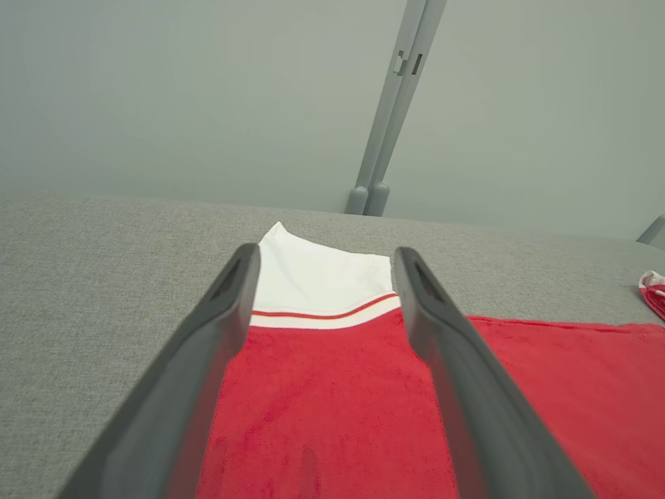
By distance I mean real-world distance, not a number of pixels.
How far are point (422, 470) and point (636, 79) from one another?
0.86m

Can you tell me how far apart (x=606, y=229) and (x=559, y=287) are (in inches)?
31.86

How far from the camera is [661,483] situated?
0.699ft

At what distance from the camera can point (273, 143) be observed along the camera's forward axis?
0.59 meters

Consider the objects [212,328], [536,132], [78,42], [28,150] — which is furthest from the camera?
[536,132]

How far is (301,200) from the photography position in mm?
676

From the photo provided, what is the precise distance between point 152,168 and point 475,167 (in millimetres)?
637

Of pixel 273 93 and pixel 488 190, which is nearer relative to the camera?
pixel 273 93

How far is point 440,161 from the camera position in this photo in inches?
27.43

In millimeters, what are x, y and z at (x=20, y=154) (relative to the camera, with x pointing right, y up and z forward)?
(-512, 155, 508)

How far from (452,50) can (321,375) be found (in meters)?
0.57

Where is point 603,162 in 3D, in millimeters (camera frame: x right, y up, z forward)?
(626, 202, 785)

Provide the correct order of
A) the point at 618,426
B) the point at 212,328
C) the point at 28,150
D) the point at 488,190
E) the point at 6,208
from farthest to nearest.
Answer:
the point at 488,190
the point at 28,150
the point at 6,208
the point at 618,426
the point at 212,328

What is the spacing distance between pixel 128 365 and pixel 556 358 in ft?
1.00

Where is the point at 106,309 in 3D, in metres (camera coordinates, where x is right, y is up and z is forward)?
(-0.151, -0.040, 0.217)

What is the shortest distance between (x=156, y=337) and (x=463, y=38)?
24.39 inches

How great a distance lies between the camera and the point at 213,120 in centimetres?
54.1

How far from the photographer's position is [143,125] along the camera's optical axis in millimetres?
521

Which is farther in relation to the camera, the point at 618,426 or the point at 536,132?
the point at 536,132

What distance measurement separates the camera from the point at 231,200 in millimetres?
640

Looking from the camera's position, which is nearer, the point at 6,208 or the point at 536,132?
the point at 6,208

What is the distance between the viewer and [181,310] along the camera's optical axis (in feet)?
0.75

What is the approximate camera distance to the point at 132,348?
0.20 meters
